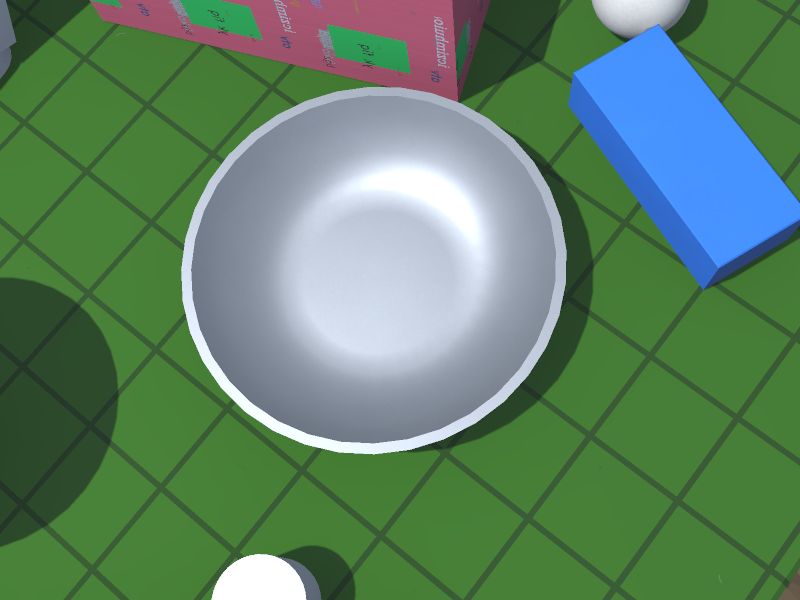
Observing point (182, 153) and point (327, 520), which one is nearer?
point (327, 520)

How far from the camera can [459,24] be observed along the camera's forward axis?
290 mm

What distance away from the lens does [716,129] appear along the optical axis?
29.2cm

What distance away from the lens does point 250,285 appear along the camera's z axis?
0.305 metres

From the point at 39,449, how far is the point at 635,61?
219 millimetres

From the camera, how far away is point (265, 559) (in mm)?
264

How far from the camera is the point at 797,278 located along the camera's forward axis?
0.299 m

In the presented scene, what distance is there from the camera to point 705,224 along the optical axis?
28.4 cm

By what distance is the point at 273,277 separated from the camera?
1.012 feet

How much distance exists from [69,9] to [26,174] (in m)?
0.064

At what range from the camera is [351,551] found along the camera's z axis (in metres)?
0.287

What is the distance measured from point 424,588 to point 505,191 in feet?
0.394

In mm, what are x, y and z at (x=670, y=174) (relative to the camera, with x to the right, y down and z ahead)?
(80, -37, 289)

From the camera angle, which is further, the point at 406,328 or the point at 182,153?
the point at 182,153

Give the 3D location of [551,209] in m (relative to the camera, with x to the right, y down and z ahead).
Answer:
(0.044, -0.026, 0.287)

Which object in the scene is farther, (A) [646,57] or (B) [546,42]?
(B) [546,42]

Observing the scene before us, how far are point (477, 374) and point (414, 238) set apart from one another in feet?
0.164
